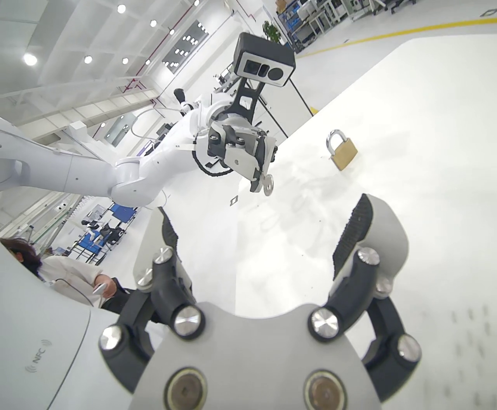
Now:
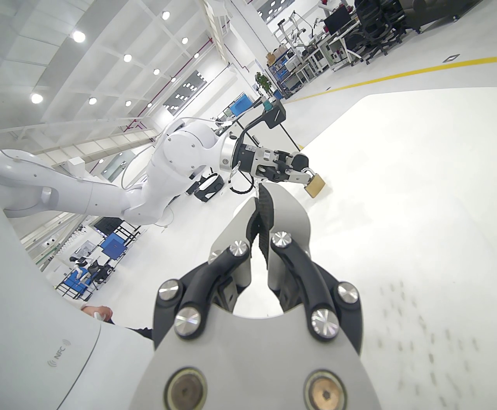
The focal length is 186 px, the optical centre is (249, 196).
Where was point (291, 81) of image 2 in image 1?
[304, 32]
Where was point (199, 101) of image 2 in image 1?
[200, 56]
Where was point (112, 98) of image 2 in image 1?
[108, 55]
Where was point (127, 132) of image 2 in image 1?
[126, 93]
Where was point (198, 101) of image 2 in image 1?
[200, 56]
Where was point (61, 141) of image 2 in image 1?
[61, 104]
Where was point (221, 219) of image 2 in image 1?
[227, 187]
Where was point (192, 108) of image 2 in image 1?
[193, 65]
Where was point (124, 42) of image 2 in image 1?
out of view
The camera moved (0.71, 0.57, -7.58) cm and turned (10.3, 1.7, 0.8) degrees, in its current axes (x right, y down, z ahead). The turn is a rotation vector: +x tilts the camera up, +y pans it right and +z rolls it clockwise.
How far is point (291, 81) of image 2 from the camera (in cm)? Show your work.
Same point in image 1: (304, 32)
Lens distortion: too large to triangulate
Depth ~ 560.1 cm
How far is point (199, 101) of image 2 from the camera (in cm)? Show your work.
Same point in image 1: (200, 56)
Lens distortion: too large to triangulate
Depth ~ 594.5 cm
